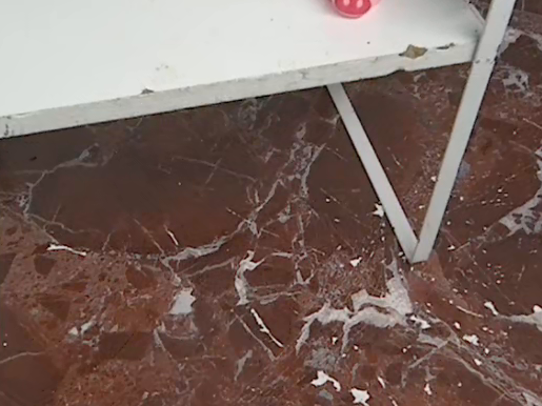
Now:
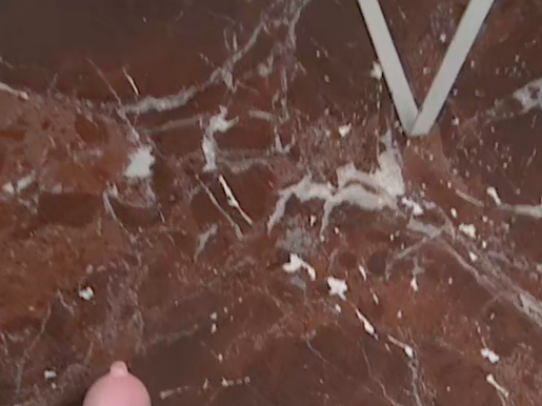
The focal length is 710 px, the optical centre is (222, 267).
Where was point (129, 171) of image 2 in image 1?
[174, 310]
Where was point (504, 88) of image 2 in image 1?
[491, 217]
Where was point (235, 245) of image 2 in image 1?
[268, 366]
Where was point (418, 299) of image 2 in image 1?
[432, 402]
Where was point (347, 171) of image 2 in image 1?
[361, 297]
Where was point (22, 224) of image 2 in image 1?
[86, 361]
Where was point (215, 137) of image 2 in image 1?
[245, 276]
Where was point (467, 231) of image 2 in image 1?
[471, 341]
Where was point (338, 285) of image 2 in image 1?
[361, 395]
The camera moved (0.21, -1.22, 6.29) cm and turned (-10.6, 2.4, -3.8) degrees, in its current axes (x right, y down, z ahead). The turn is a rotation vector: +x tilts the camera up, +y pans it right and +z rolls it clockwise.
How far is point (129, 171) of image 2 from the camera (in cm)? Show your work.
In image 1: (174, 310)
Lens distortion: small, but non-square pixels can throw off triangulation
Depth by eye ~ 38.8 cm
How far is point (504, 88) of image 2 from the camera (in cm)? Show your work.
In image 1: (491, 217)
Lens distortion: small, but non-square pixels can throw off triangulation
Depth by eye ~ 43.1 cm
